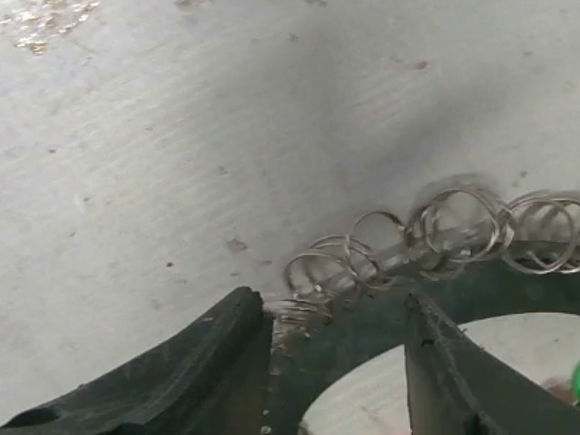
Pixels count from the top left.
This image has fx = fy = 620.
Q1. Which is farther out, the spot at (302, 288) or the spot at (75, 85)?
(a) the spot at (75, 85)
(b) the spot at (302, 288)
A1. (b) the spot at (302, 288)

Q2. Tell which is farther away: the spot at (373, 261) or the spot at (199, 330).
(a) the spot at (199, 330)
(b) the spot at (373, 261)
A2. (b) the spot at (373, 261)

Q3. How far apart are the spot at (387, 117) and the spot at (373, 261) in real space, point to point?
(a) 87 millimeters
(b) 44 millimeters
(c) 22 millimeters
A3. (b) 44 millimeters

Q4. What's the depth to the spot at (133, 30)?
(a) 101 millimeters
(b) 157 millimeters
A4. (b) 157 millimeters

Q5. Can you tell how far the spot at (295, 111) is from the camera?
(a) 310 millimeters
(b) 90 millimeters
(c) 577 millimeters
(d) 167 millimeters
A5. (d) 167 millimeters

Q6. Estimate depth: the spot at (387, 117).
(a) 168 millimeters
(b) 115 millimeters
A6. (a) 168 millimeters

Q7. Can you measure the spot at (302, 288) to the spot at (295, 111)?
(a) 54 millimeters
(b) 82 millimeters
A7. (a) 54 millimeters

